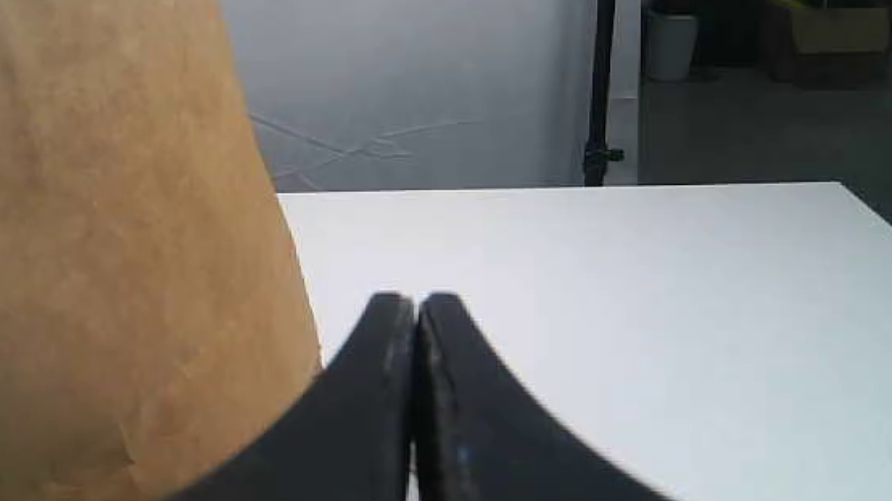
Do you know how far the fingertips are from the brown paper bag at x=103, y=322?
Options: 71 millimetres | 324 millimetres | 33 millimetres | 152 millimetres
152 millimetres
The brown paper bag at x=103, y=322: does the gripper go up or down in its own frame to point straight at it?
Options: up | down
down
